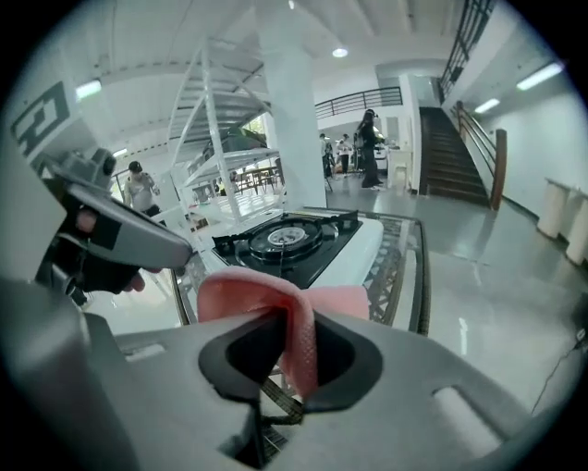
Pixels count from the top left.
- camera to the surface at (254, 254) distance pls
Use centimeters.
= 21.5
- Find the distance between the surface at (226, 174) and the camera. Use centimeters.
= 74.4
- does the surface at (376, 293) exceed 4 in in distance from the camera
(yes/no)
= Yes.
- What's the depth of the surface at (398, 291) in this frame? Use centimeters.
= 19.8
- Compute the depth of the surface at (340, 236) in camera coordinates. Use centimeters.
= 22.0
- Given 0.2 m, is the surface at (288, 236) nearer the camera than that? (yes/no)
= No.
